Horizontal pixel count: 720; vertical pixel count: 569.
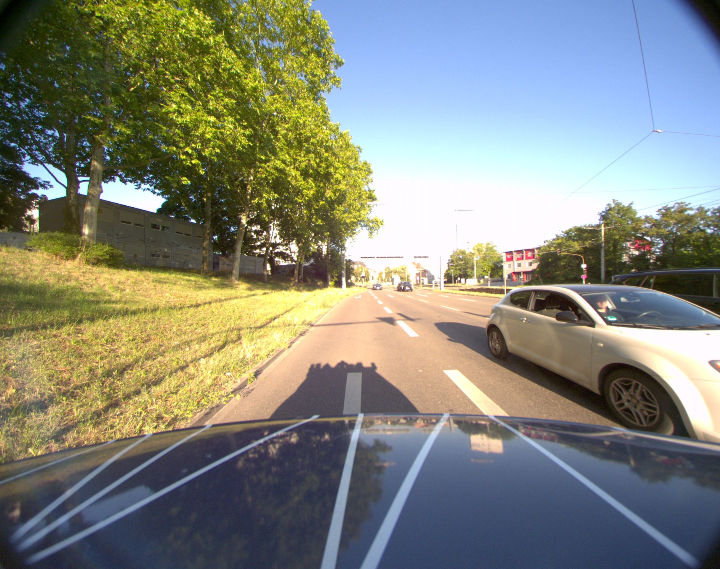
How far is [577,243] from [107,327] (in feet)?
206

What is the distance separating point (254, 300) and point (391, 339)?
427 inches

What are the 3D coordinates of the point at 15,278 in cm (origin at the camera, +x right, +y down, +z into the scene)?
(-981, -25, 717)

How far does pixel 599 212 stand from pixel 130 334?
63446 mm

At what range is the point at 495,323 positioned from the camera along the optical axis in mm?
4947

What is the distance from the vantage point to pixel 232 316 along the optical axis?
10.1 meters

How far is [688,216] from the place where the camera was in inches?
1306

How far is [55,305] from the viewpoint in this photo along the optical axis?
641 centimetres

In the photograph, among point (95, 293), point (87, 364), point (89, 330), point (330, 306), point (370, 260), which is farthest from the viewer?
point (370, 260)

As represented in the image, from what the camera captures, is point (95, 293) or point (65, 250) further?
point (65, 250)

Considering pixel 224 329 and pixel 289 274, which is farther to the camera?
pixel 289 274

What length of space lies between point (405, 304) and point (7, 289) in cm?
1713

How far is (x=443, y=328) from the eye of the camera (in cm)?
903

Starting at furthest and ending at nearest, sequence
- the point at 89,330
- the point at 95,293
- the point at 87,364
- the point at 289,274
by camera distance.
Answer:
the point at 289,274, the point at 95,293, the point at 89,330, the point at 87,364

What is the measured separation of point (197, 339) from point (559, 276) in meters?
62.8

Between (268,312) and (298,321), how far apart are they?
2.58 meters

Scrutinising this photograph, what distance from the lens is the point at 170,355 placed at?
533 cm

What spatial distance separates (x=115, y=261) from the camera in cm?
1154

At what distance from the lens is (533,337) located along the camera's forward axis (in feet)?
12.5

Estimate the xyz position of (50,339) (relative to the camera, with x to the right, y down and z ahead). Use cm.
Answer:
(-588, 98, 478)

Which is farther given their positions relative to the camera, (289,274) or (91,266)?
(289,274)

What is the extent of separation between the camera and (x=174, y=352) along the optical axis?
218 inches

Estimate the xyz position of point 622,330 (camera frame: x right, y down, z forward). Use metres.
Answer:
(3.95, 0.65, 3.82)
